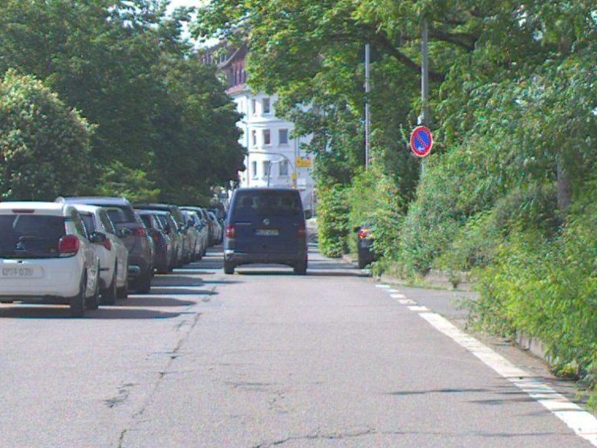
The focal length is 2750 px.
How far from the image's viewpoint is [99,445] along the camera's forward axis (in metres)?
16.5

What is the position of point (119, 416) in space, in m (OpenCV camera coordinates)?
(-1.20, 1.28, 18.44)

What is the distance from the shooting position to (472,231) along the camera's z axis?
51.5 m

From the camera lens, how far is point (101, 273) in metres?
35.4

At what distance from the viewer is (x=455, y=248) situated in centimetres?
5146

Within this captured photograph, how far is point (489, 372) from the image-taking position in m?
23.4

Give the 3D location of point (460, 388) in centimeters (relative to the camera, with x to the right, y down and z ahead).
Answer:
(124, 125, 2092)

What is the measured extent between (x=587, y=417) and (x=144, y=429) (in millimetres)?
3047

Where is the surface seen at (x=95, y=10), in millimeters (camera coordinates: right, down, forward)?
(-5300, -5525, 71748)

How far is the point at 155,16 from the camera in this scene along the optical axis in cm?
7568

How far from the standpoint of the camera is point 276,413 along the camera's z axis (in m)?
18.9

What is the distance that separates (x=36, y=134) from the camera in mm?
53703

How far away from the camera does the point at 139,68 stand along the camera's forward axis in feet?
235
